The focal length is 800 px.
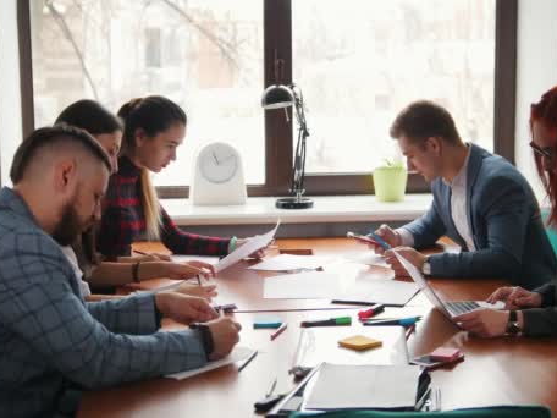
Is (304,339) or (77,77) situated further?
(77,77)

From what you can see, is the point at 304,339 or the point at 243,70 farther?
the point at 243,70

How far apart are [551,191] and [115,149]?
1.22m

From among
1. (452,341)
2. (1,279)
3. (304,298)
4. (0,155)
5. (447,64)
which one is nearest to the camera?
(1,279)

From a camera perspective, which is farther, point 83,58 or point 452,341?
point 83,58

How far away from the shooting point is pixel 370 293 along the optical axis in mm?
2087

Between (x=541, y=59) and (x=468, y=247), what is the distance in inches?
47.6

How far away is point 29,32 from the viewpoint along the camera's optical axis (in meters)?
3.54

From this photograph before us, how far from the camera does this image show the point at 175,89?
3.62m

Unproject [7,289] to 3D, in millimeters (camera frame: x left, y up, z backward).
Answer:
(458, -135, -1369)

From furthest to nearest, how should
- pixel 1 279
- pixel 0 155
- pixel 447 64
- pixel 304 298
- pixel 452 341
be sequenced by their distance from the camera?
1. pixel 447 64
2. pixel 0 155
3. pixel 304 298
4. pixel 452 341
5. pixel 1 279

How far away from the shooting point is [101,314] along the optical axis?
1738mm

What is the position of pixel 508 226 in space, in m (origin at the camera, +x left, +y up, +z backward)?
(-0.67, -0.05, -2.32)

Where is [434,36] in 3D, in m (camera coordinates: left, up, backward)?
(-0.71, 0.79, -3.66)

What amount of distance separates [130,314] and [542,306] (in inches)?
39.5

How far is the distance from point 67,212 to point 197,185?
6.36ft

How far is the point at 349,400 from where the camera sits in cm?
126

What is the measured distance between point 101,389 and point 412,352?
1.98 ft

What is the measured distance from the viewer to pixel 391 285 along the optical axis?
2191mm

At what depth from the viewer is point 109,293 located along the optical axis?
2332mm

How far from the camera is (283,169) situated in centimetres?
369

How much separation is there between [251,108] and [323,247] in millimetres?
976

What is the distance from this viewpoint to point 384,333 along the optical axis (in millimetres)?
1676
